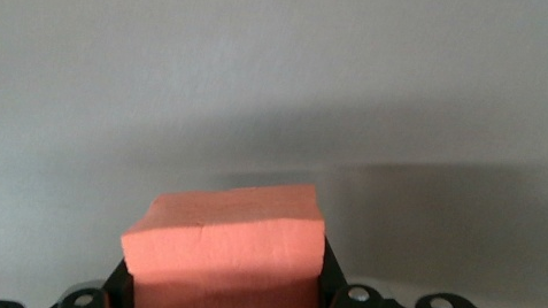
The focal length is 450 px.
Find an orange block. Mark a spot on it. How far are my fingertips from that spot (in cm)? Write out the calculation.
Where the fingertips would meet: pixel (233, 253), depth ≈ 16.4 cm
Orange block: pixel (225, 264), depth ≈ 12.7 cm
Forward = object depth − fingertip depth = 12.7 − 16.4 = -3.7 cm
Right of the fingertips ≈ 0.0 cm
Down from the fingertips ≈ -1.0 cm
Total distance = √(forward² + right² + down²) = √((-3.7)² + 0.0² + (-1.0)²) = 3.8 cm
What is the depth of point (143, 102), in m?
0.299
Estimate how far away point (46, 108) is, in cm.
35.1
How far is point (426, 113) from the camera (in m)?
0.208
